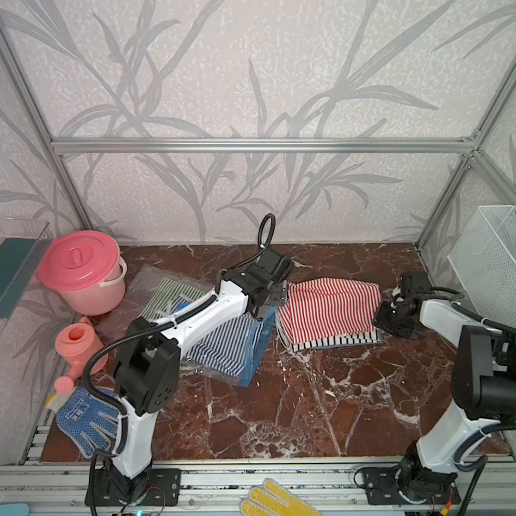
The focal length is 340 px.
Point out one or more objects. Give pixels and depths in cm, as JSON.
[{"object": "black white striped garment", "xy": [371, 338], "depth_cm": 97.0}, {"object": "pink bucket with lid", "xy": [87, 271], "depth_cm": 91.0}]
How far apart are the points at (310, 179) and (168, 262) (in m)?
0.55
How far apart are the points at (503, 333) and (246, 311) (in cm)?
41.7
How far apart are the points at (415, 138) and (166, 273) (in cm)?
86.2
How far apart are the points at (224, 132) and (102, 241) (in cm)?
46.5
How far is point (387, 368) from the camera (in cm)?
93.5
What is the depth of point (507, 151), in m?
0.88
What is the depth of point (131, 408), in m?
0.54
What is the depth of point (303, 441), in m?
0.82
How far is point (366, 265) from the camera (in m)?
1.18
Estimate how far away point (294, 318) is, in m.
0.98
